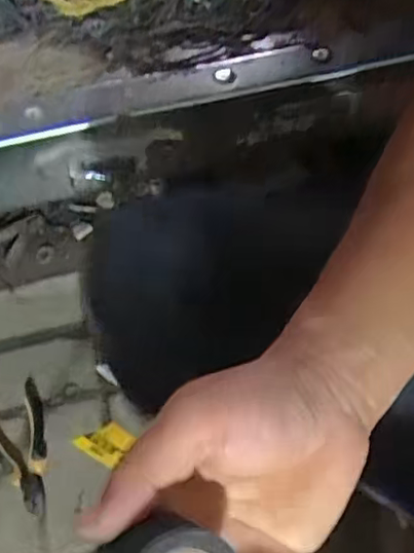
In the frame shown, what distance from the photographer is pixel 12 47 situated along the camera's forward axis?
0.685m

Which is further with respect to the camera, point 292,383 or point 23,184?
point 23,184

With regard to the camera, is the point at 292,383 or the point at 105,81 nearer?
the point at 292,383

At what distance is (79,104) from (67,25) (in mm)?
105

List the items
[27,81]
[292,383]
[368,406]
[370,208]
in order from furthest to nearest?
1. [27,81]
2. [370,208]
3. [368,406]
4. [292,383]

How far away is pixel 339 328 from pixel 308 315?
0.62 inches

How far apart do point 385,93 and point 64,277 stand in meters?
0.487

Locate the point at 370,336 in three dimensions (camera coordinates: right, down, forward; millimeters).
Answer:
(70, 26, 269)

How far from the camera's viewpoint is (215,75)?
25.87 inches

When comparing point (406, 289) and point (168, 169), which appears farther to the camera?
point (168, 169)

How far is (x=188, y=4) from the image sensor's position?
2.268 ft

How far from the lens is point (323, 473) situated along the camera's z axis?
245 millimetres

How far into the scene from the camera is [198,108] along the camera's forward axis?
25.69 inches

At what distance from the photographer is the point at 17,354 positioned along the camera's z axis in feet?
2.780

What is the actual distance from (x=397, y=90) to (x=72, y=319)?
0.486 m

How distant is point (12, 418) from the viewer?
0.800 metres

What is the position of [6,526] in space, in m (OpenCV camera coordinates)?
(-0.238, 0.297, 0.730)

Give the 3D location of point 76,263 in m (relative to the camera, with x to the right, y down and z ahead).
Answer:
(-0.189, -0.017, 0.931)

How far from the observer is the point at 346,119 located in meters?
0.710

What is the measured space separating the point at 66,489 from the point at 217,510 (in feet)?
1.808

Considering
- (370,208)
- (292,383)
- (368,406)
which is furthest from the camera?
(370,208)

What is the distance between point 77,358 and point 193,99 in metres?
0.370

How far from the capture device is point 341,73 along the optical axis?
2.167 feet
